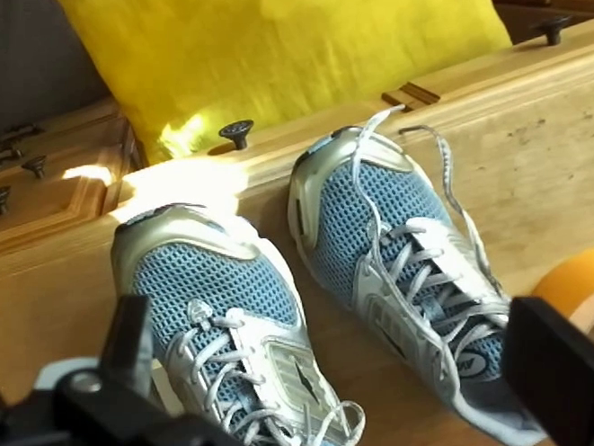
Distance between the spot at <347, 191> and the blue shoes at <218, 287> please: 10.3 centimeters
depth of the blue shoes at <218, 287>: 38.9 centimeters
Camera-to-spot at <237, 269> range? 39.4 centimeters
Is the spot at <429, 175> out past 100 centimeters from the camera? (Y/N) N
